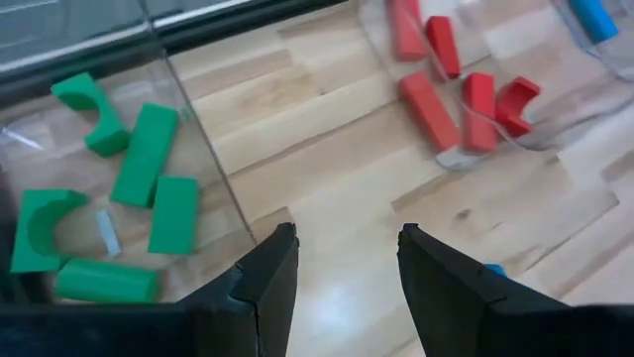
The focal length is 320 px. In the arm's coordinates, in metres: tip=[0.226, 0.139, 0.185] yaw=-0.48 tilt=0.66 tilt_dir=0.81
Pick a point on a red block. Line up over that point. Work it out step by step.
Red block: at (432, 118)
Going straight down, the gripper lands at: (286, 259)
Offset right in the image ~ 0.146 m
Offset up in the image ~ 0.145 m
Image right, in the arm's axes = (cos(yaw), sin(yaw)) = (cos(-0.48), sin(-0.48)) = (0.887, -0.462)
Image up, in the arm's axes = (-sin(yaw), cos(yaw)) = (0.462, 0.887)
Move = offset right * image right + offset up * image up = 0.146 * (0.887, -0.462) + 0.145 * (0.462, 0.887) = (0.196, 0.061) m
Target = tip + move = (0.226, 0.139) + (0.196, 0.061) = (0.422, 0.200) m
Distance to move = sqrt(0.196**2 + 0.061**2) = 0.205 m
Lined up before moving (within 0.02 m)? 0.205 >= 0.02, so no
